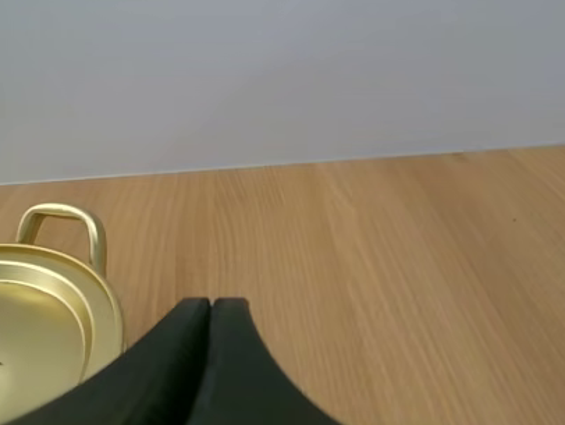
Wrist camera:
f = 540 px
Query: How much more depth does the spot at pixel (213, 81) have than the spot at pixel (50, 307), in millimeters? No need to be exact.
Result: Looks like 222 millimeters.
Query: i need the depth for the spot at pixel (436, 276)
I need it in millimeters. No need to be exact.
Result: Looks like 358 millimeters.
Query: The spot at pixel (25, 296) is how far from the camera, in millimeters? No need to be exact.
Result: That's 249 millimeters.
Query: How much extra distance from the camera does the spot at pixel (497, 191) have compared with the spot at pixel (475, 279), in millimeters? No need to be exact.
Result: It's 91 millimeters deeper.
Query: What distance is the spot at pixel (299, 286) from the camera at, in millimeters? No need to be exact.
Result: The spot at pixel (299, 286) sits about 356 millimeters away.
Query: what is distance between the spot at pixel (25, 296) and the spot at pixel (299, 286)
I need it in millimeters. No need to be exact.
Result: About 168 millimeters apart.
